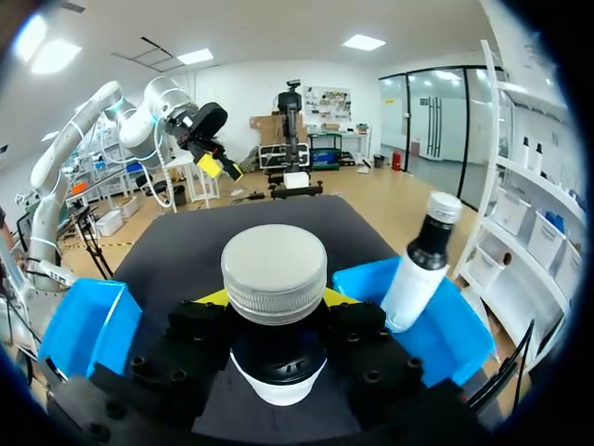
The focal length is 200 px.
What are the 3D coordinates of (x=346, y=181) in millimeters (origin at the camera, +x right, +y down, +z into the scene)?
(1032, -604, 3189)

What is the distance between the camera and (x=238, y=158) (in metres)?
4.084

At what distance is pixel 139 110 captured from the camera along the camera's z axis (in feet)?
1.120

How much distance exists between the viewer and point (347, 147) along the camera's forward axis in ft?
14.142

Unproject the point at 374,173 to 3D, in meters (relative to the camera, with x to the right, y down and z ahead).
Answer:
(1.777, -0.881, 3.591)

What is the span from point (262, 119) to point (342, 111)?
1.918 meters

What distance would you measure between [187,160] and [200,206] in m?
0.771

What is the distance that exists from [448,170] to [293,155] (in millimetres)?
2796

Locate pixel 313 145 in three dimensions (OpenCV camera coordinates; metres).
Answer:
(0.602, -1.574, 4.083)

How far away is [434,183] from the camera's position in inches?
115.69

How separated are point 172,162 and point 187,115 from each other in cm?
211.3

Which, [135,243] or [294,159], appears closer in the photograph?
[135,243]

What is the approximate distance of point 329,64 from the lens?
340.7 centimetres

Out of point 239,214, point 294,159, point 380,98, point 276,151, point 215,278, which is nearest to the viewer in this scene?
point 215,278

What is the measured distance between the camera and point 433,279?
16.6 centimetres

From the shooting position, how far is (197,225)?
546 mm

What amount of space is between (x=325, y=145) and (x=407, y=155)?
189.6cm

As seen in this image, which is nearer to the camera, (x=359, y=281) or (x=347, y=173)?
(x=359, y=281)

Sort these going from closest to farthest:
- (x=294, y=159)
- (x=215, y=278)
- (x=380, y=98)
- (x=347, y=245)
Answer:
(x=215, y=278), (x=347, y=245), (x=294, y=159), (x=380, y=98)

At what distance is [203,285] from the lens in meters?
0.337

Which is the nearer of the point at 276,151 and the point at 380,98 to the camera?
the point at 276,151

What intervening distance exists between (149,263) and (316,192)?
2.304 m

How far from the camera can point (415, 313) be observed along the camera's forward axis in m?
0.199
